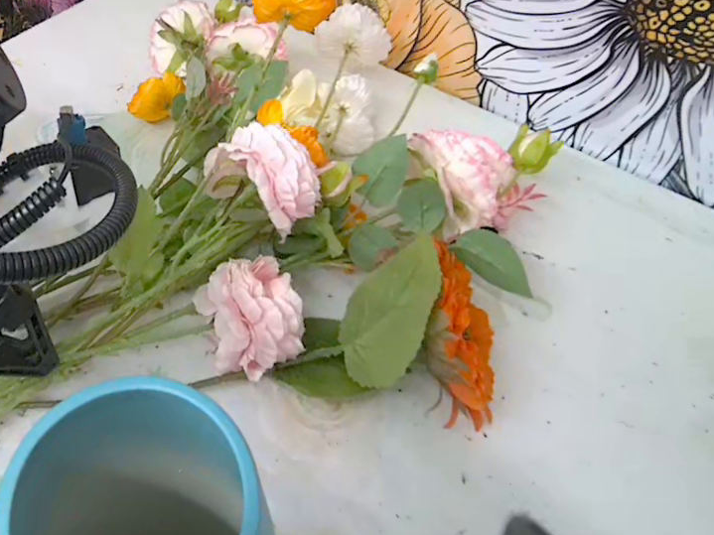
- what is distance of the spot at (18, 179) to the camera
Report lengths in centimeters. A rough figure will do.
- 29 cm
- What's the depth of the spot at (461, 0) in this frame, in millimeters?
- 632 mm
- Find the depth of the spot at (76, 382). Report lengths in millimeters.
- 429 mm
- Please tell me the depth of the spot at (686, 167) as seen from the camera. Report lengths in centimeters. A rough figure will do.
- 61 cm
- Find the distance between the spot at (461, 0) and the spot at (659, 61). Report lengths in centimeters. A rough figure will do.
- 16 cm
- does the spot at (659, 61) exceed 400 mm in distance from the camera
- Yep
